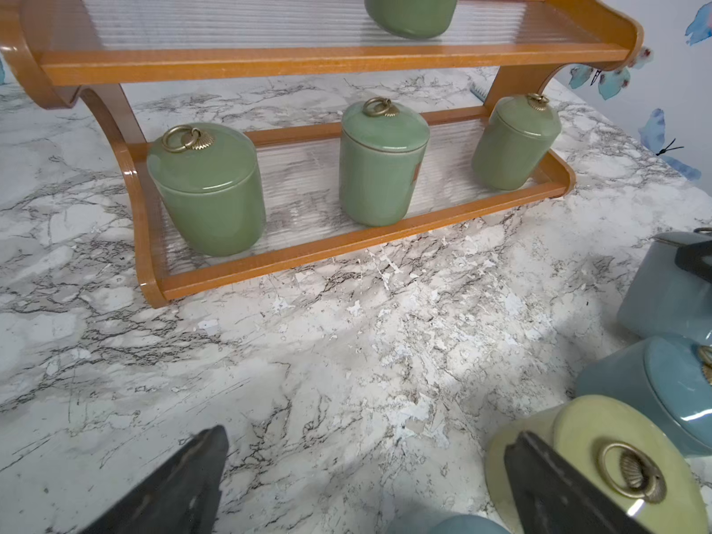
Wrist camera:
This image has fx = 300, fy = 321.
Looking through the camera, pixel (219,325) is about 258 mm away.
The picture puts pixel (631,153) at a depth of 505 mm.
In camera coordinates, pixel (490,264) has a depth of 333 mm.
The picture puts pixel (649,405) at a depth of 196 mm.
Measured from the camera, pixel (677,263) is 227 mm away.
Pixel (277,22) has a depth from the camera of 229 mm.
